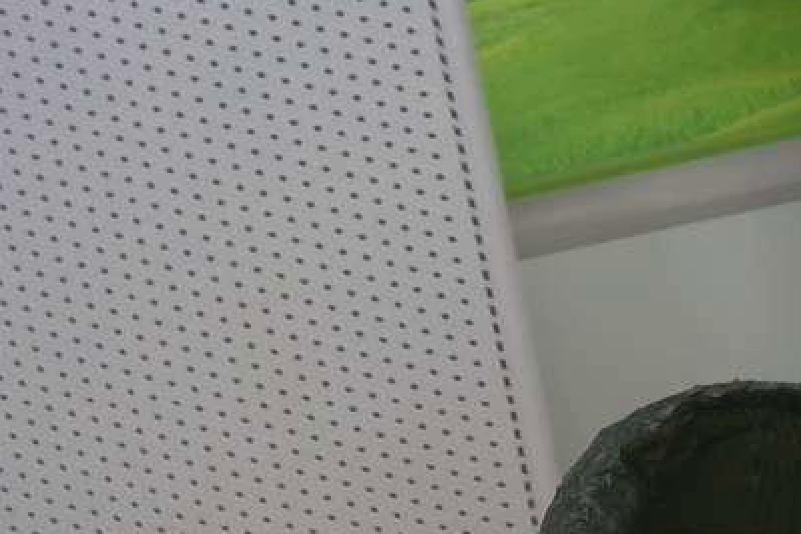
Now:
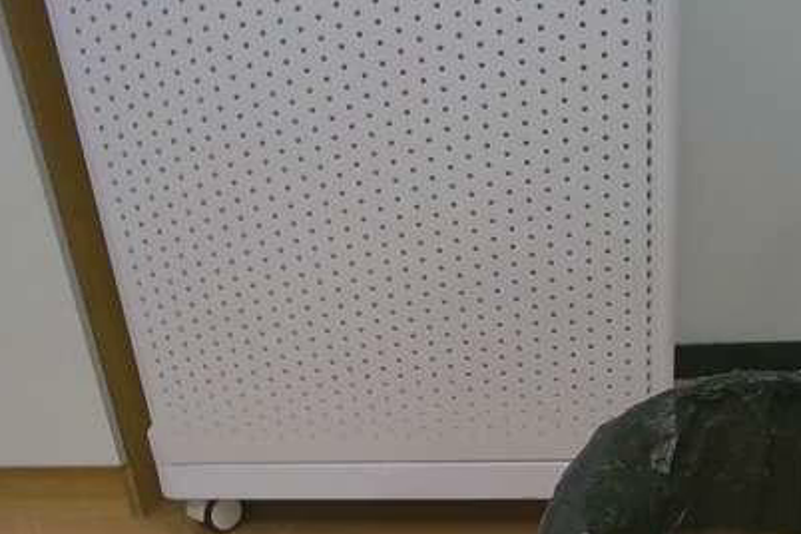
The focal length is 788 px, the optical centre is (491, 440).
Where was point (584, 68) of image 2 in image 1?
[456, 477]
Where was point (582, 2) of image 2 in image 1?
[443, 415]
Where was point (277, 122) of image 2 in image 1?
out of view
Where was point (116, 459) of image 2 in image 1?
out of view
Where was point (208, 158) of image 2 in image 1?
out of view
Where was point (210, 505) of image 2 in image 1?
out of view
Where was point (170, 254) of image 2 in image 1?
out of view
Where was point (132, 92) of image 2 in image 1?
out of view
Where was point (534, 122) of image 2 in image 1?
out of view
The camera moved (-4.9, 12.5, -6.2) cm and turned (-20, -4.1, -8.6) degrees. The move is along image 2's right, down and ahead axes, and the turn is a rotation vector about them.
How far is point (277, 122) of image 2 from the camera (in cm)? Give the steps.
Match in image 1: out of view, so can't triangulate
Estimated depth ≈ 69.1 cm
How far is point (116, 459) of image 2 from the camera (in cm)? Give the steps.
Match in image 1: out of view, so can't triangulate
Estimated depth ≈ 91.4 cm
